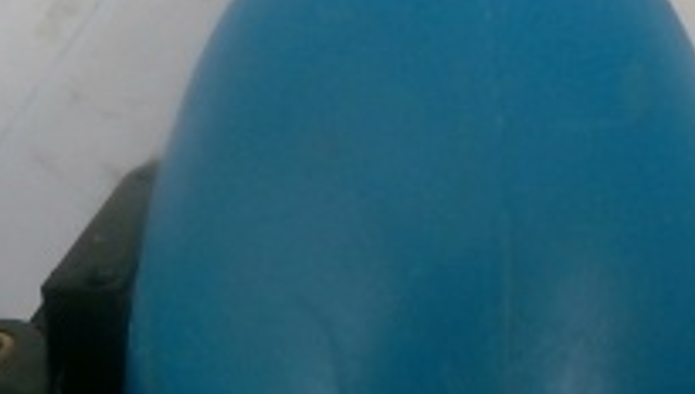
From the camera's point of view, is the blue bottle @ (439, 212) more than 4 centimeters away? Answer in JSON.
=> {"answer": true}
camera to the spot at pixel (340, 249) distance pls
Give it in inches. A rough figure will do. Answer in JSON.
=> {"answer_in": 3}
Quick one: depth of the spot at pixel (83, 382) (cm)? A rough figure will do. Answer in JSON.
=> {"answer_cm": 8}
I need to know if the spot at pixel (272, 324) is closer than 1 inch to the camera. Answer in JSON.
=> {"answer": false}
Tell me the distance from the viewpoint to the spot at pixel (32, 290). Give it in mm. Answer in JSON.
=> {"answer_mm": 235}
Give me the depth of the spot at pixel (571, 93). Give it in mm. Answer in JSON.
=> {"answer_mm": 74}
